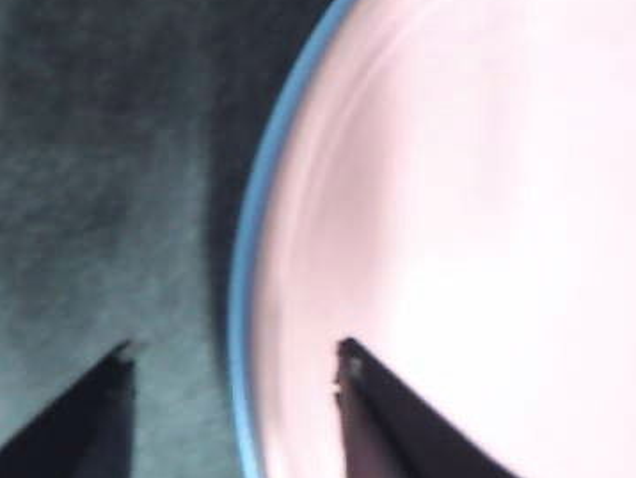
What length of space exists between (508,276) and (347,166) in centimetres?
5.2

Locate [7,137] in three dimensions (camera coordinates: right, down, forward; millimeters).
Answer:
(-56, -18, 140)

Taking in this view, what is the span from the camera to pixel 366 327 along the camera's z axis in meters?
0.170

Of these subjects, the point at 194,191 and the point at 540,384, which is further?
the point at 540,384

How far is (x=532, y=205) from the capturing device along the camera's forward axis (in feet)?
0.628

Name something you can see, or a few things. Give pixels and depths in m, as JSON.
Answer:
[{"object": "pink plate", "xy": [546, 192], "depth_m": 0.193}, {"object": "blue plate", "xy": [247, 228], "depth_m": 0.141}]

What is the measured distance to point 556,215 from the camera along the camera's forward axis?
195 millimetres

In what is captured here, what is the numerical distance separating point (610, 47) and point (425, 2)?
0.058 metres

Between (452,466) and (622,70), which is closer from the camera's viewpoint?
(452,466)

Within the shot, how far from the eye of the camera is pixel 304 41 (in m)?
0.168

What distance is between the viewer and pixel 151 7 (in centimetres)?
15.1

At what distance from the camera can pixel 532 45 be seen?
0.186m

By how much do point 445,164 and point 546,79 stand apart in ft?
0.114

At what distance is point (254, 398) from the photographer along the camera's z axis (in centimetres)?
13.6

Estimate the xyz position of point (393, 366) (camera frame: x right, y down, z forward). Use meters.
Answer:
(0.016, 0.027, 0.174)

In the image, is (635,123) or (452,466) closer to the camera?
(452,466)

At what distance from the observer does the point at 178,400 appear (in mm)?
162

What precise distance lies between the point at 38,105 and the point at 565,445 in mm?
143
